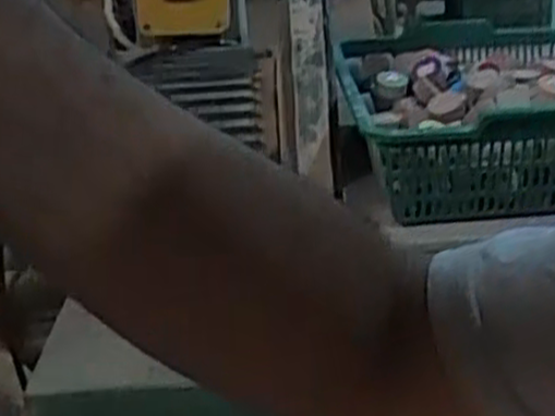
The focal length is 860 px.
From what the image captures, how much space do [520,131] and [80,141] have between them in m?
0.398

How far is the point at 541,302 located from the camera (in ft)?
0.958

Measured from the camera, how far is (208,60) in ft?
2.640

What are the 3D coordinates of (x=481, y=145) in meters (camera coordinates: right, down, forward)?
(0.139, -0.043, 0.580)

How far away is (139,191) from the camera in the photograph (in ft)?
0.858

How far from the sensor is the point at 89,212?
25.3cm

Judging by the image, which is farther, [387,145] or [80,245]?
[387,145]

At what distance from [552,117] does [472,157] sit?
5.9 centimetres

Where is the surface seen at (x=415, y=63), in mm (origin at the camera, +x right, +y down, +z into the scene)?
(120, -126, 744)

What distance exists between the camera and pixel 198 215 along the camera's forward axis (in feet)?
0.910

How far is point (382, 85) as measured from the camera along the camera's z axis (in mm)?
732

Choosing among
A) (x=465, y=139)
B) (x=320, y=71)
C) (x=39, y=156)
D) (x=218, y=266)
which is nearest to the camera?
(x=39, y=156)

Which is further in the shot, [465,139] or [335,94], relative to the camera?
[335,94]

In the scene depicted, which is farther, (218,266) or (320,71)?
(320,71)

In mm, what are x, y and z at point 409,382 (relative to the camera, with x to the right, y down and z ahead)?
(48, 63, 311)

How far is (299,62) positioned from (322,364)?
409 mm

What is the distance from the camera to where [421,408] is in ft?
1.000

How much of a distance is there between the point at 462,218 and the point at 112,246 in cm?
39.4

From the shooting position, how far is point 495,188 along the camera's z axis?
0.601 m

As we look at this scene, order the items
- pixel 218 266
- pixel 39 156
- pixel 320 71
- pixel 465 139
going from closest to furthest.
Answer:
pixel 39 156, pixel 218 266, pixel 465 139, pixel 320 71

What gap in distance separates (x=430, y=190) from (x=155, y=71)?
27.8 cm

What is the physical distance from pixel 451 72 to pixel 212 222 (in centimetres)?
50.7

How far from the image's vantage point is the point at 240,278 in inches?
11.58
